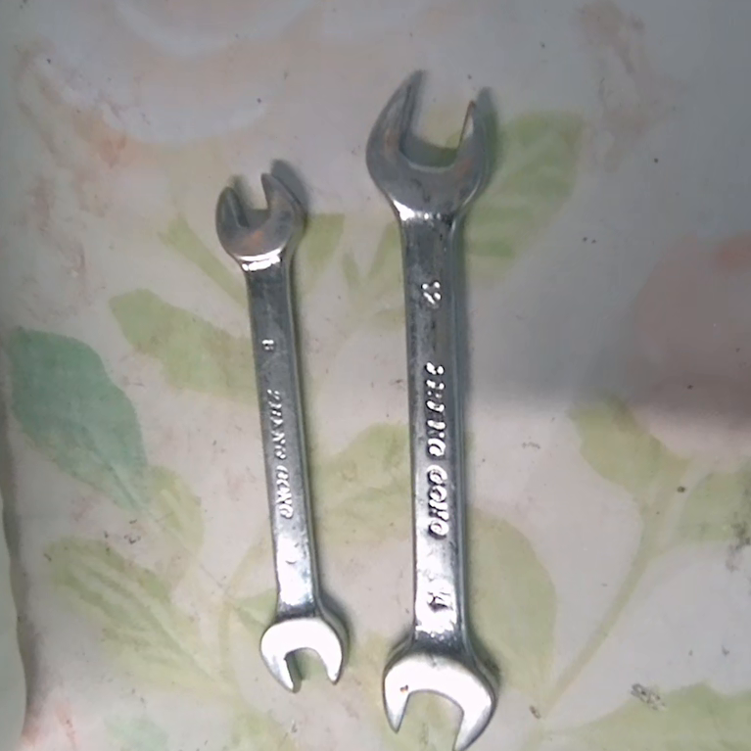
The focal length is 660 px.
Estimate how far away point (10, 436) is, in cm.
18.1
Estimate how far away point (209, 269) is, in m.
0.164
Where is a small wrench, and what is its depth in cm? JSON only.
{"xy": [261, 235], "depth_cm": 15.6}
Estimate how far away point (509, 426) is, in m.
0.162
